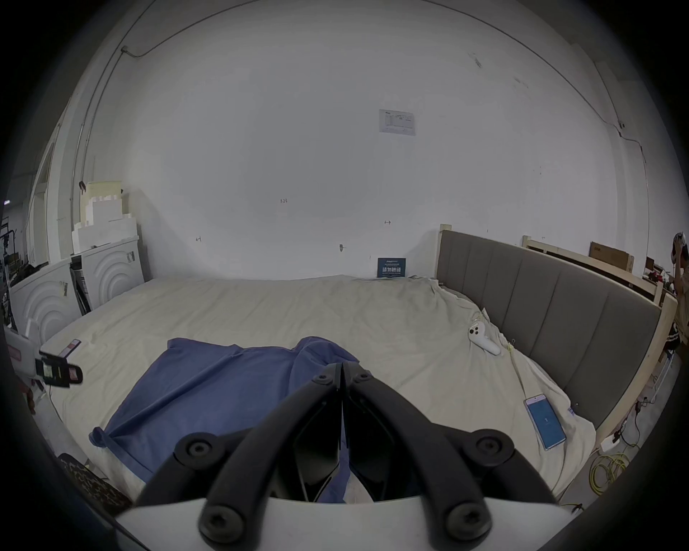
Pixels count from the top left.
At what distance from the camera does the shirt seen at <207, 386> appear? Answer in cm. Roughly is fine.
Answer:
Somewhere near 37 cm.
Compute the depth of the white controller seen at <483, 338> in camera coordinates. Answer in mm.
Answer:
Roughly 498 mm from the viewpoint.
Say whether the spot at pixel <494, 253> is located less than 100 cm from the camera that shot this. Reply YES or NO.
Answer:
YES
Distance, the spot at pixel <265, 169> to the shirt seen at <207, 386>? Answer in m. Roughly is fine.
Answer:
It comes to 1.12 m.
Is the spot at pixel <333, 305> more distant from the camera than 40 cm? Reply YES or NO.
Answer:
YES
